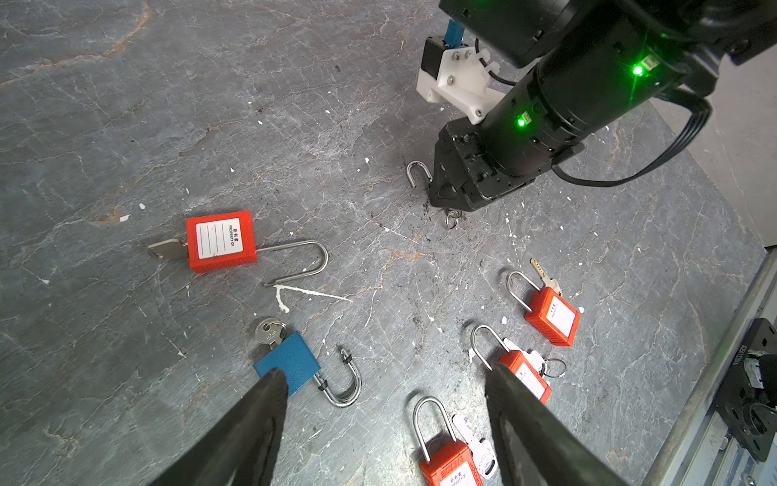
Moving the thin key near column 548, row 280 toward the red padlock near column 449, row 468: up or down, as seen in the picture?

down

From the camera's perspective, does the hand sit right or left of the thin key?

left

Which lateral side of the fingertips, as seen in the photo, is the red padlock on?

right

If the robot picked up the red padlock and carried it to the thin key, would that object end up farther from the camera or closer to it than where it started?

farther

